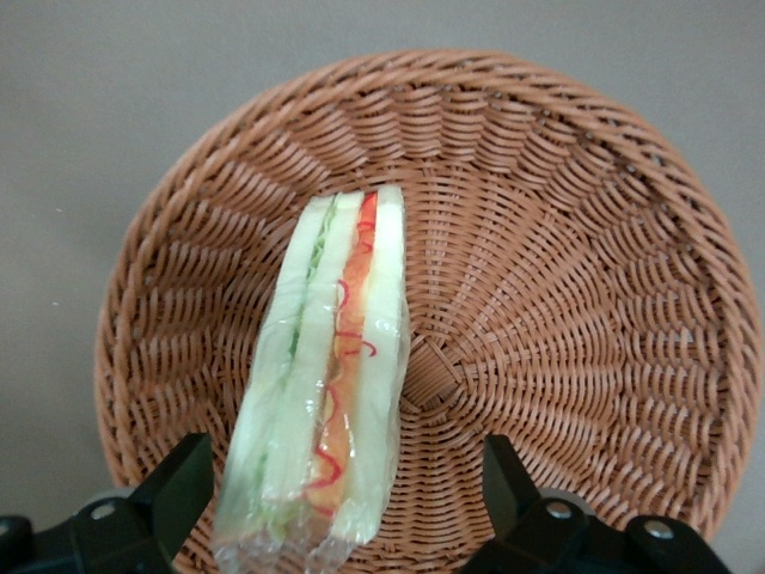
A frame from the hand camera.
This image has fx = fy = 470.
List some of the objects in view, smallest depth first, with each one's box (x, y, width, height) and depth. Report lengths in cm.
1. plastic wrapped sandwich: [213, 185, 196, 389]; 13.6 cm
2. brown wicker basket: [94, 51, 667, 521]; 23.5 cm

